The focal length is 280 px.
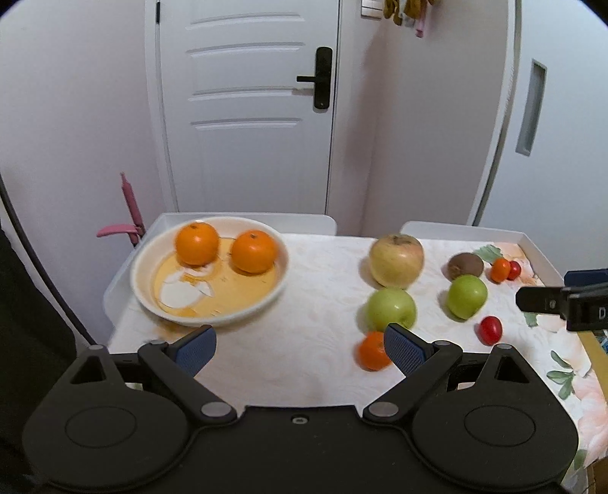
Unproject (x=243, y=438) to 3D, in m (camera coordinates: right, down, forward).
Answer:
(-0.012, 0.037, 0.051)

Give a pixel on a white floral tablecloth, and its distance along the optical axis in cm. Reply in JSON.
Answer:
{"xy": [315, 266], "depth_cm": 38.5}

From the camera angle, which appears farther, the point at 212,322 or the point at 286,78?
the point at 286,78

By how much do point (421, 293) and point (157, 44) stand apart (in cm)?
135.8

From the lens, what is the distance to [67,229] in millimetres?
635

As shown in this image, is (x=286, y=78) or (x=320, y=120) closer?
(x=286, y=78)

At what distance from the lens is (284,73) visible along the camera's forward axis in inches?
38.66

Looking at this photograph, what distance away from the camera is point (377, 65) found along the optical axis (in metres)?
0.941

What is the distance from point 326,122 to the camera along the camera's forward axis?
111.7cm

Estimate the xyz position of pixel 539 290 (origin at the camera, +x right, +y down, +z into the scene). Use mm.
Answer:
(185, 21, 160)

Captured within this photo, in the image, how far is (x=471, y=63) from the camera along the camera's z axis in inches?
15.38

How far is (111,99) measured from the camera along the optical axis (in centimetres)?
73.5

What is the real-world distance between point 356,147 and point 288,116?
33.4 cm

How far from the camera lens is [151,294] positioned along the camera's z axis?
309 mm

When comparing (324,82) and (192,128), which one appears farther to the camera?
(192,128)

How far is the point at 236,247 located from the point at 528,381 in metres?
0.322

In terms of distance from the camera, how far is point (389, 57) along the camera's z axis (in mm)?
844

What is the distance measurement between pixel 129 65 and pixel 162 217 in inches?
36.83
